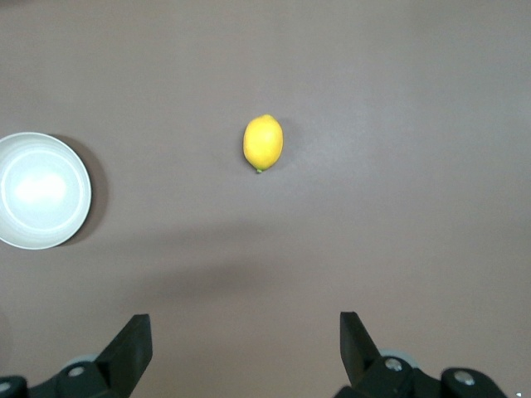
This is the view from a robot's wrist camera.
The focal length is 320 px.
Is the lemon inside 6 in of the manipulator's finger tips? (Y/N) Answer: N
